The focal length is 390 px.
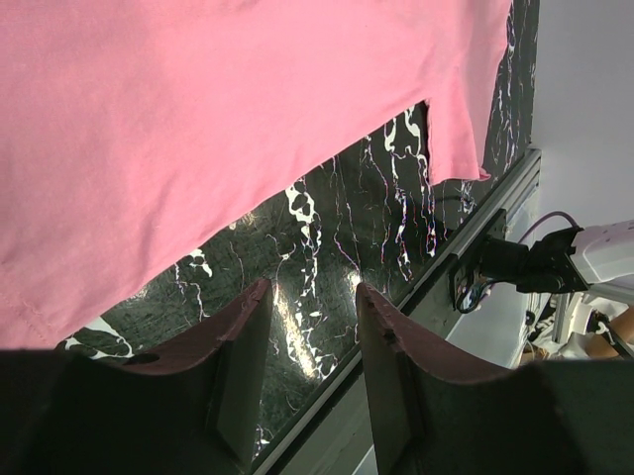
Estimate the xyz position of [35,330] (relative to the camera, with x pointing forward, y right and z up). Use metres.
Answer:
(0.178, -0.132, -0.041)

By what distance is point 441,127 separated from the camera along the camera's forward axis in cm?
43.1

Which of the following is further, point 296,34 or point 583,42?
point 583,42

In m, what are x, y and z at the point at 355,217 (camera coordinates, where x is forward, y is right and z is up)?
(0.353, 0.033, 0.022)

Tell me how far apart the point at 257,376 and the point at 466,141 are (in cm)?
42.5

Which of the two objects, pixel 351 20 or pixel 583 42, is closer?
pixel 351 20

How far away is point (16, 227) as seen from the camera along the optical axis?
16.7cm

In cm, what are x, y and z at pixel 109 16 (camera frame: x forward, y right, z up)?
(17.4, -9.5, 10.3)

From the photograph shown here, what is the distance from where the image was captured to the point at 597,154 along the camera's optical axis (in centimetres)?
70.4

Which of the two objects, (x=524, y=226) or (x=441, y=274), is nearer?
(x=441, y=274)

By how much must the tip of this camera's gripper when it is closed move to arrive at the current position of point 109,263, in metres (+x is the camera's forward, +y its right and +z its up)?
(0.050, -0.106, 0.008)

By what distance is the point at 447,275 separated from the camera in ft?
1.76

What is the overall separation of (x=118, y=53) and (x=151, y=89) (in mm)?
21

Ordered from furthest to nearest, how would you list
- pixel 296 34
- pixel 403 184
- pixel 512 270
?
pixel 512 270, pixel 403 184, pixel 296 34

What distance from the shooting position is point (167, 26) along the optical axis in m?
0.19

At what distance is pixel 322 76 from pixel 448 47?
197mm

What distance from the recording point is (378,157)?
14.21 inches

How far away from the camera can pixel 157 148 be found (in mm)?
204

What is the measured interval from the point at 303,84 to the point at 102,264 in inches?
6.84

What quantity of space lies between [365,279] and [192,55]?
0.842 feet

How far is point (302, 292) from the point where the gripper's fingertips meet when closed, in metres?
0.18

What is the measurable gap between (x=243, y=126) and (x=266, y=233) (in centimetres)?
7.7

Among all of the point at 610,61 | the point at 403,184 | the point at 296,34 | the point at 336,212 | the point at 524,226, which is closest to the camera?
the point at 296,34

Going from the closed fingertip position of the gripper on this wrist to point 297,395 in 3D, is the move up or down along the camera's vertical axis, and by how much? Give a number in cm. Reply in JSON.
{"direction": "down", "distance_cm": 12.0}

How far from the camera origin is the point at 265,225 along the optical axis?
0.908 ft

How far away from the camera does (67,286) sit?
0.613 ft

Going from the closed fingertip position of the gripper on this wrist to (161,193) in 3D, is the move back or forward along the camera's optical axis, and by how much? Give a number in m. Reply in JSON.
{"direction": "forward", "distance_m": 0.063}
